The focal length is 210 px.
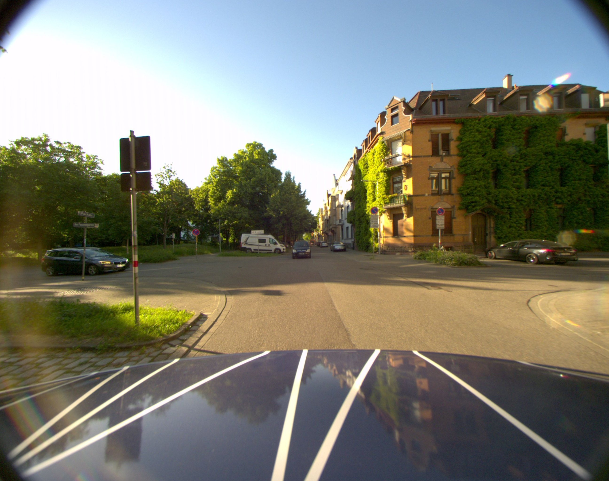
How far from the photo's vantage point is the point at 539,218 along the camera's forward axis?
700 inches

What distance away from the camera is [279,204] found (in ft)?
91.4

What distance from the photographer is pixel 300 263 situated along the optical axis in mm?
15704

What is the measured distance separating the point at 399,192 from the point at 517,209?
9.29m

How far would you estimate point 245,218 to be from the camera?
29598 millimetres

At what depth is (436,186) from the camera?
22.3 metres

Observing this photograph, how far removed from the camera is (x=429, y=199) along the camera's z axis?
18234mm

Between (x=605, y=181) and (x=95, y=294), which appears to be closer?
(x=95, y=294)

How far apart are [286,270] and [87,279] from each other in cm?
1078

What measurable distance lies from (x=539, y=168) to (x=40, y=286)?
33.0m

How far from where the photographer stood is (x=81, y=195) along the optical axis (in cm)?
2485

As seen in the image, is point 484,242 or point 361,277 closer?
point 361,277

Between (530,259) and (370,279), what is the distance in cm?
1137

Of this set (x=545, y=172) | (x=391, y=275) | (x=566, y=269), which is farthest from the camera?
(x=545, y=172)

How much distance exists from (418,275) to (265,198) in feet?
104

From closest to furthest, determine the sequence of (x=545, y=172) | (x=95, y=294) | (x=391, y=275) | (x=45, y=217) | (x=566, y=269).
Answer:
1. (x=95, y=294)
2. (x=391, y=275)
3. (x=566, y=269)
4. (x=545, y=172)
5. (x=45, y=217)

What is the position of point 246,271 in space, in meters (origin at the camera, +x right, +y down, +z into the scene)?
(-3.42, 1.64, 12.35)

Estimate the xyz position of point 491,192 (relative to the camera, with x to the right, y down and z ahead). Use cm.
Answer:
(1526, -417, 1759)

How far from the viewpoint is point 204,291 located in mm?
7756

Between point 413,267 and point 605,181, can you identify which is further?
point 605,181

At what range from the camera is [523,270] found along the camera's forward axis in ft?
37.6

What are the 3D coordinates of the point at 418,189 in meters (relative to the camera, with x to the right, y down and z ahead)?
(9.61, -4.56, 18.26)

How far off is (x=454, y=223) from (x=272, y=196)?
23.9 meters
